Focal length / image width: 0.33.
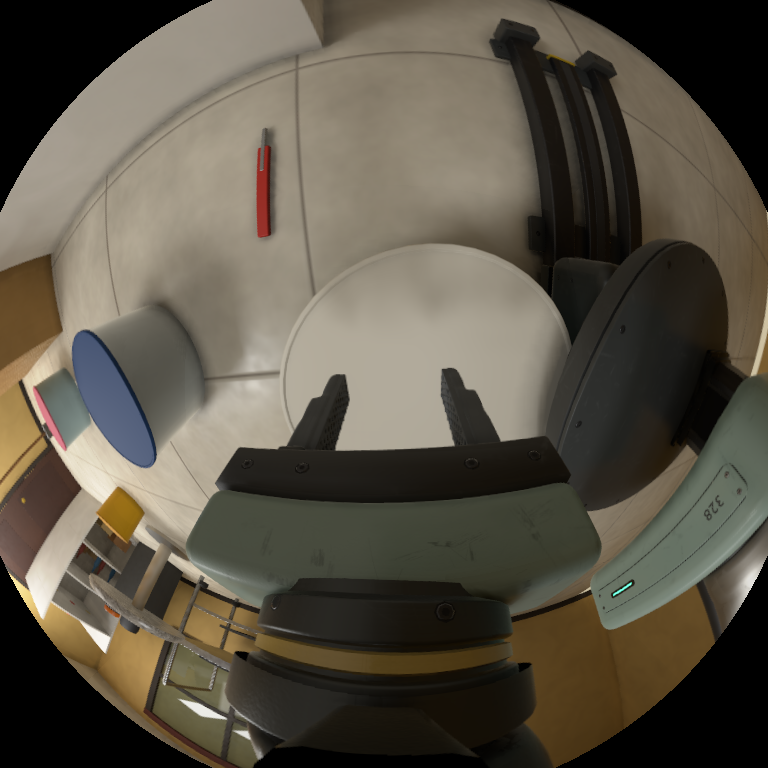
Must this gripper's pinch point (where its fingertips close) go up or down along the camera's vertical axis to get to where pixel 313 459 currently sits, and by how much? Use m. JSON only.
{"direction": "down", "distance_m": 0.023}

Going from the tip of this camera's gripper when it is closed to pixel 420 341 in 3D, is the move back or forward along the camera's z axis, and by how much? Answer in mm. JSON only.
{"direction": "forward", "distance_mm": 67}

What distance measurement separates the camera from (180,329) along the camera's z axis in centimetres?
40.3

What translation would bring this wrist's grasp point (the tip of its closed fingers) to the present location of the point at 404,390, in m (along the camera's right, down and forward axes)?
(0.014, 0.006, 0.092)

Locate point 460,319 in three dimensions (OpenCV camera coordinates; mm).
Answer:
(70, -59, 218)

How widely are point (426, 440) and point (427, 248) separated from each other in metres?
0.20

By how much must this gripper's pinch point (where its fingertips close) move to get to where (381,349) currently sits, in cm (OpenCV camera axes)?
(-0.9, -3.3, 7.3)

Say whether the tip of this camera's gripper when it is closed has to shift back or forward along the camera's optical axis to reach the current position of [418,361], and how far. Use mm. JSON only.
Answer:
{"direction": "forward", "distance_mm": 76}

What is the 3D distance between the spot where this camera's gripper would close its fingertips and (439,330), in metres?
0.09

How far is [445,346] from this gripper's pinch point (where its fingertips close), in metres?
0.09

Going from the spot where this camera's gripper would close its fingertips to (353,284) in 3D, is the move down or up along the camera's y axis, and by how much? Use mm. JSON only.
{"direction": "up", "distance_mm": 87}

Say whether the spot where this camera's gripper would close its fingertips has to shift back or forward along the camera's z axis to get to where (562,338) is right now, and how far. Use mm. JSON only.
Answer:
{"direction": "forward", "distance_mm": 54}

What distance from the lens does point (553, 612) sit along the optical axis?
1.76 metres

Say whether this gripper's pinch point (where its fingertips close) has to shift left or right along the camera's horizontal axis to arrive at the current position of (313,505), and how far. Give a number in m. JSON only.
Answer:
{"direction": "left", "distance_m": 0.025}

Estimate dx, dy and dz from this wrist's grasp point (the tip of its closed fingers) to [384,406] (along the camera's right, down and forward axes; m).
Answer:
(-0.006, 0.023, 0.102)

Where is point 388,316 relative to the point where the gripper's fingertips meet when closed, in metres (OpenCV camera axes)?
(-0.003, -0.061, 0.057)

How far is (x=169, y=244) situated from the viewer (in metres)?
0.33

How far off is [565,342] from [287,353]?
0.29 metres

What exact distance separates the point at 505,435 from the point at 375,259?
0.24m

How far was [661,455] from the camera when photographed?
0.22 meters
